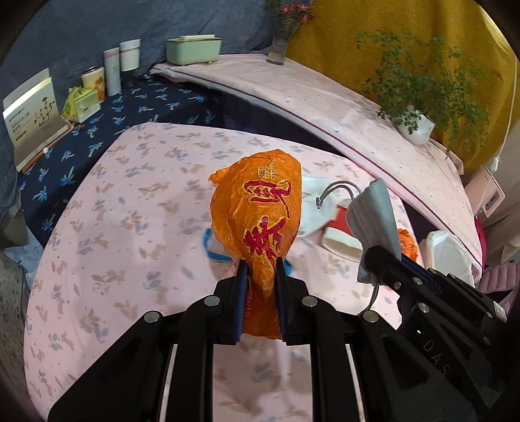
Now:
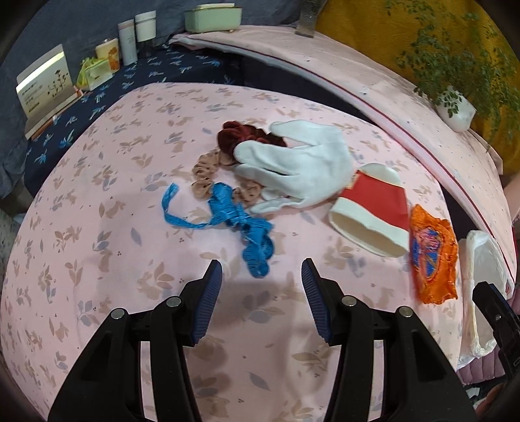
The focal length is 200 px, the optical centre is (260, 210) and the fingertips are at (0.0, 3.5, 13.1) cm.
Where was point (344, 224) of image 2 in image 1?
[333, 245]
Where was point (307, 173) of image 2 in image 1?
[307, 215]
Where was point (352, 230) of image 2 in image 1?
[338, 248]
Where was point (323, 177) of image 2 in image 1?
[316, 215]
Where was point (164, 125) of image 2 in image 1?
[178, 172]
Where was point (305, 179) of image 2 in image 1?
[305, 218]
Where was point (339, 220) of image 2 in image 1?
[329, 242]
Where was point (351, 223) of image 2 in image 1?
[338, 244]
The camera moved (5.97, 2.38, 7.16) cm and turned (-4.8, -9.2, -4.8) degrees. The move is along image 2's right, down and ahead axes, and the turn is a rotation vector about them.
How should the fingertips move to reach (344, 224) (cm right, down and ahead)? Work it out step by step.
Same point in image 1: (333, 245)
Lens distortion: small
Corrected for the turn = (333, 245) rotated by (4.8, 9.2, 4.8) degrees = (368, 238)
Shift in x = 368 - 344 = 24 px
Pixels from centre = 368 - 260 = 108 px
Depth = (focal length * move right - pixels from centre * move ahead) / shift = (200 * 5.97 - 108 * 7.16) / 24 = (1194 - 773.28) / 24 = 420.72 / 24 = 17.5 cm
Right of the camera ~ 7.8 cm
Down from the camera ~ 1.3 cm
Offset = (right, down, depth) - fingertips = (7.8, 1.3, 17.5) - (0.0, 3.5, 13.1) = (7.8, -2.2, 4.4) cm
If I closed now, would that point be between the fingertips? no
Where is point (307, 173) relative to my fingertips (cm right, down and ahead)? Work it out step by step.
Same point in image 1: (307, 215)
Lens distortion: small
Corrected for the turn = (307, 215) rotated by (4.8, 9.2, 4.8) degrees = (343, 204)
Shift in x = 343 - 307 = 36 px
Pixels from centre = 343 - 260 = 83 px
Depth = (focal length * move right - pixels from centre * move ahead) / shift = (200 * 5.97 - 83 * 7.16) / 36 = (1194 - 594.28) / 36 = 599.72 / 36 = 16.7 cm
Right of the camera ~ 4.0 cm
Down from the camera ~ -3.2 cm
Offset = (right, down, depth) - fingertips = (4.0, -3.2, 16.7) - (0.0, 3.5, 13.1) = (4.0, -6.7, 3.6) cm
If I closed now, would that point be between the fingertips? no
